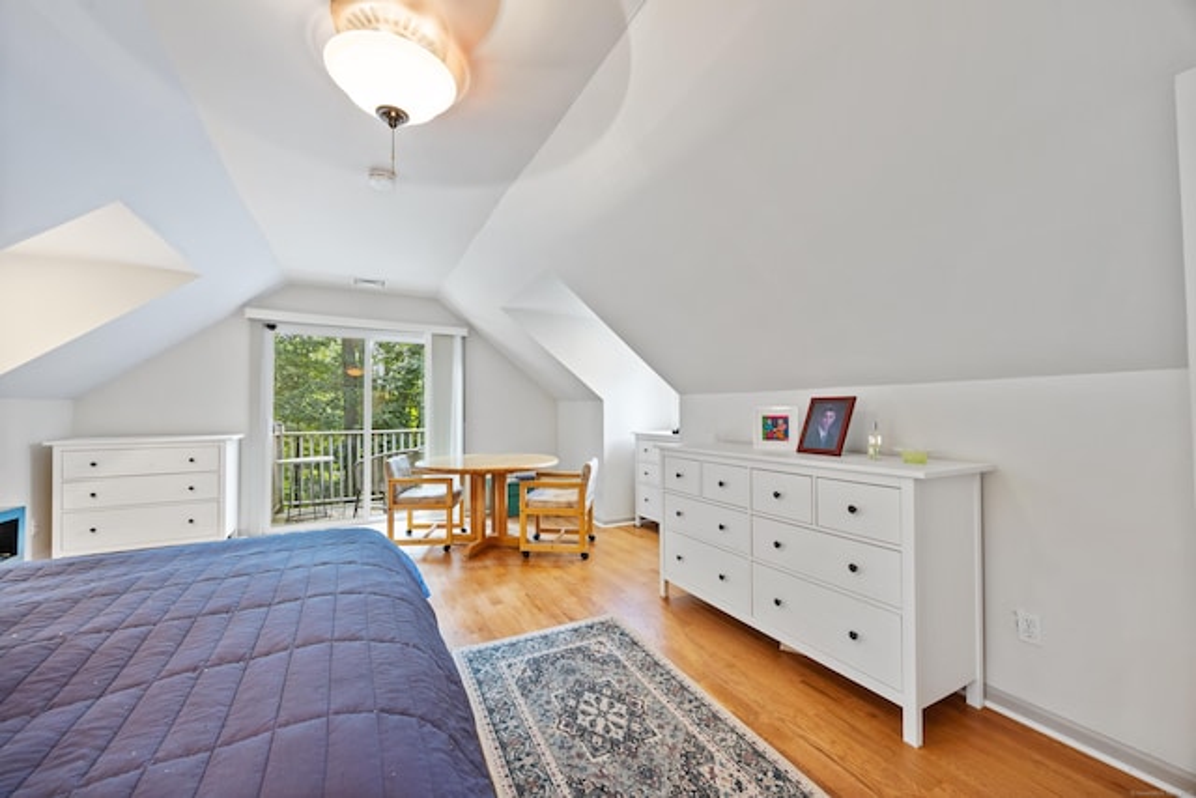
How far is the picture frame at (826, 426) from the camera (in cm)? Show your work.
Edge pixels: (834, 396), (819, 455)
Physical size ≈ 29.4 cm
Apparent size = √((834 - 819)² + (455 - 396)²) = 61 px
Focal length ≈ 480 px
Distance from the camera = focal length · physical size / apparent size = 480 · 29.4 / 61 = 231.3 cm
